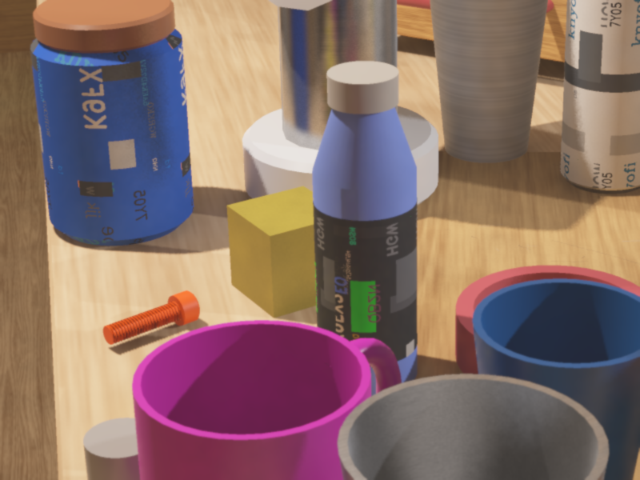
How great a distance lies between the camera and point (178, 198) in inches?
33.22

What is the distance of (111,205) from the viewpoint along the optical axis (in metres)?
0.82

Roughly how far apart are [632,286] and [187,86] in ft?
1.48

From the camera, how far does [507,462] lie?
505mm

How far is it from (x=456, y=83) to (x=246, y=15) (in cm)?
36.1

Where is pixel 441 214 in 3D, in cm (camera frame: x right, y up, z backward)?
(6.8, 1.4, -86.1)

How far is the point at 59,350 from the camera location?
73.6cm

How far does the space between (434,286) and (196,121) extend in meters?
0.29

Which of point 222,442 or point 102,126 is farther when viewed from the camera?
point 102,126

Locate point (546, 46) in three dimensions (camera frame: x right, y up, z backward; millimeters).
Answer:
(155, 132, -1055)

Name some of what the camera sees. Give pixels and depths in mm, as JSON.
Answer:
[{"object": "mug", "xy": [252, 399], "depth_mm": 589}, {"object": "bolt", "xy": [155, 318], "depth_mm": 741}]

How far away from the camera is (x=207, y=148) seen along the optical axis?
0.97 m

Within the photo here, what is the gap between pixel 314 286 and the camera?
2.510ft

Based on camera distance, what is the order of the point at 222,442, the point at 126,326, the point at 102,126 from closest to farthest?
1. the point at 222,442
2. the point at 126,326
3. the point at 102,126

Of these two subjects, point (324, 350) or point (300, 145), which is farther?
point (300, 145)

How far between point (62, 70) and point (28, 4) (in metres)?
2.86

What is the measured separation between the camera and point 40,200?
110.49 inches

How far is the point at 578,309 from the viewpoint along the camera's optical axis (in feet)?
1.92
